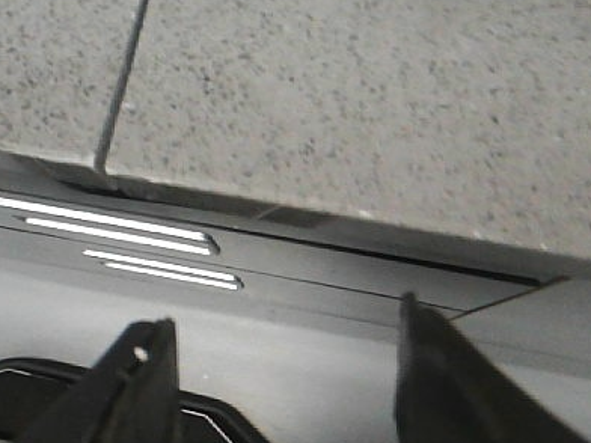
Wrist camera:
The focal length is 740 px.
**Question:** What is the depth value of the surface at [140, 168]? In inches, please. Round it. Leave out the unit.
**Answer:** 10

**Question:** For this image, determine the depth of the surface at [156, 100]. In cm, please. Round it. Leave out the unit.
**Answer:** 27

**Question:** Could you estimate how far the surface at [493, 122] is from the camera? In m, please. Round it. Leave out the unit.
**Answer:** 0.27

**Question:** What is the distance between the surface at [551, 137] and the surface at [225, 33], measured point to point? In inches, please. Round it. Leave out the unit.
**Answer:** 5

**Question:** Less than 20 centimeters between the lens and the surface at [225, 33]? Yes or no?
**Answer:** no

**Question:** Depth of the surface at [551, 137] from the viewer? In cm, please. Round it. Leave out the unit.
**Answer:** 27

